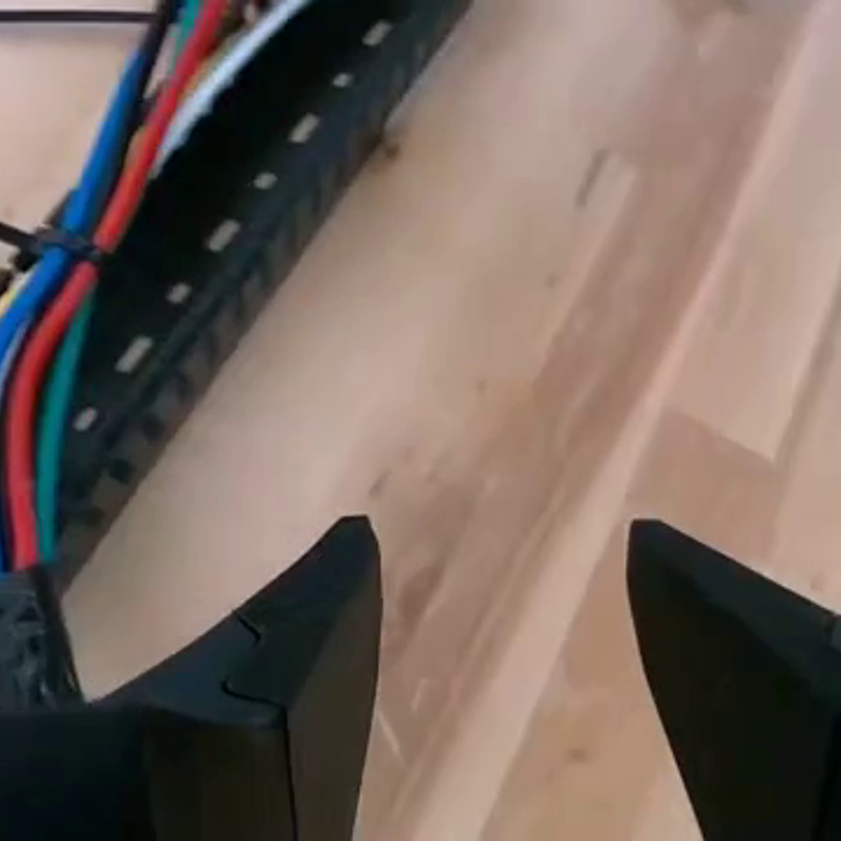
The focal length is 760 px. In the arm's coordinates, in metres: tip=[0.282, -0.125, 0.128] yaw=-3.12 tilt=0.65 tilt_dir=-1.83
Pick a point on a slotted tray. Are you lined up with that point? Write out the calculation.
Slotted tray: at (237, 246)
Where the gripper would land if lowered vertically: (389, 601)
Offset right in the picture ≈ -0.052 m
Offset up in the picture ≈ 0.104 m
Picture right, in the arm's axes = (cos(yaw), sin(yaw)) = (cos(-3.12), sin(-3.12)) = (-1.000, -0.022)
Picture up, in the arm's axes = (-sin(yaw), cos(yaw)) = (0.022, -1.000)
Move = offset right × picture right + offset up × picture up = -0.052 × (-1.000, -0.022) + 0.104 × (0.022, -1.000) = (0.054, -0.103) m
Target = tip + move = (0.282, -0.125) + (0.054, -0.103) = (0.336, -0.228) m
Distance to move = √(0.054² + (-0.103)²) = 0.116 m
Lined up (within 0.02 m)? 0.116 ≥ 0.02, so no
